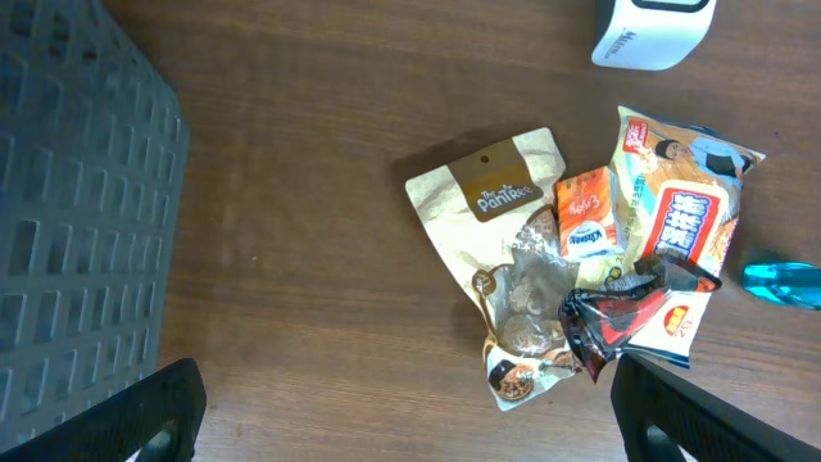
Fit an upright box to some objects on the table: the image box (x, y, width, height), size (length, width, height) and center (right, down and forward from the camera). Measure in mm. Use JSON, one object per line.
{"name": "peanut snack bag", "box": [405, 128, 175, 283], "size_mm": [216, 149, 41], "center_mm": [104, 28, 381]}

